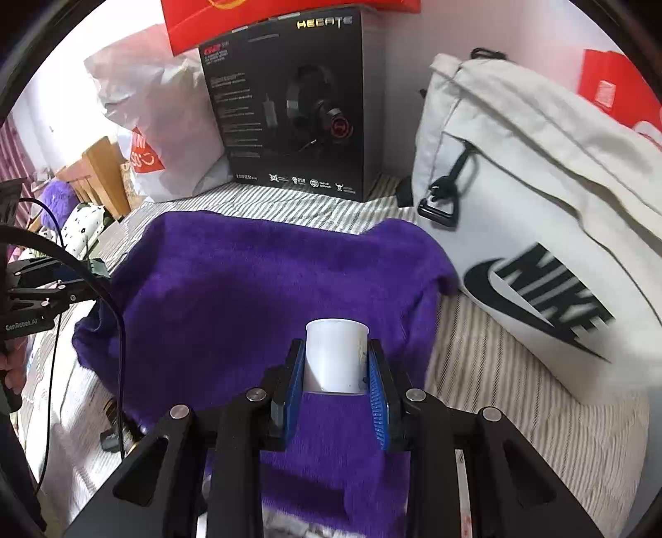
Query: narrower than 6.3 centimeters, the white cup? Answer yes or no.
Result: yes
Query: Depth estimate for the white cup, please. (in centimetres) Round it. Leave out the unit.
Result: 10
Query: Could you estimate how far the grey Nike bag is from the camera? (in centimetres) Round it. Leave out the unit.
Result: 12
